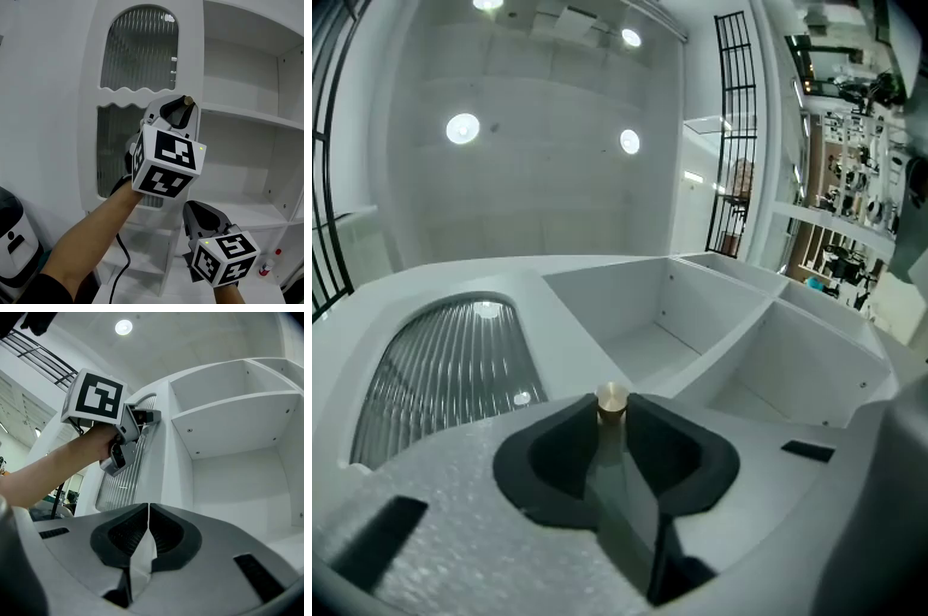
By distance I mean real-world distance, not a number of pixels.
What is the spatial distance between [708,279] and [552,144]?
4486mm

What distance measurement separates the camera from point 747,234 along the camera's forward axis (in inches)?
127.04

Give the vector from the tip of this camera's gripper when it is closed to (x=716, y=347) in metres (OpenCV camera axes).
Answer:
(0.113, -0.005, 0.095)

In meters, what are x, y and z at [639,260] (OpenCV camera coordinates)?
(0.055, -0.130, 0.488)

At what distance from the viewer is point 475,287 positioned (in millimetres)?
249

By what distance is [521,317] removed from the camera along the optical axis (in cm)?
19.1

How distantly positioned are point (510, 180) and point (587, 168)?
1.73m

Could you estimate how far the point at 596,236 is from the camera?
4.46m

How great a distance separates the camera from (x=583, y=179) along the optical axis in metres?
3.61

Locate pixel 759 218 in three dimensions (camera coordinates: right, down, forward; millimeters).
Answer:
(2920, -1841, 3039)

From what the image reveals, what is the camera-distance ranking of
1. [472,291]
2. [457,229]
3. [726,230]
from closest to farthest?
[472,291]
[457,229]
[726,230]

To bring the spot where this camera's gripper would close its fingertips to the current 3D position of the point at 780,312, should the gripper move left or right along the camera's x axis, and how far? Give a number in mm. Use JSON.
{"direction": "right", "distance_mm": 342}

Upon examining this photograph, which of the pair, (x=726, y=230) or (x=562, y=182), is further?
(x=726, y=230)

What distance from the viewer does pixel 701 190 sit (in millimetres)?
4400

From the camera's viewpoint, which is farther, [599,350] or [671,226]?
[671,226]

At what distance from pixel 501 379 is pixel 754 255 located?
454.5 centimetres

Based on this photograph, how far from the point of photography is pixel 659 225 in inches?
181.34

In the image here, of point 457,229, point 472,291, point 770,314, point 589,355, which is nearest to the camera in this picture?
point 589,355

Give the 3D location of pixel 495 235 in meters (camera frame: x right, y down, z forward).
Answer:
(-2.620, -1.545, 3.222)

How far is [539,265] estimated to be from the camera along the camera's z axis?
125.1cm

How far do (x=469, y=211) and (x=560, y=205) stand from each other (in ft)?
6.42

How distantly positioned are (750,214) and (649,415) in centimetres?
447.4

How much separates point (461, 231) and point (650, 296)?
14.086 ft

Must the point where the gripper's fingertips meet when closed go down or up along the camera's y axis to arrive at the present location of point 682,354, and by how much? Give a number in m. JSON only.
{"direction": "down", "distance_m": 0.088}

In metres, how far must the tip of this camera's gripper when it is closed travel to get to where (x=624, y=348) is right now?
0.43

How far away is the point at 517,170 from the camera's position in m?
2.85

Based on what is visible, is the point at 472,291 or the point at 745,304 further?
the point at 745,304
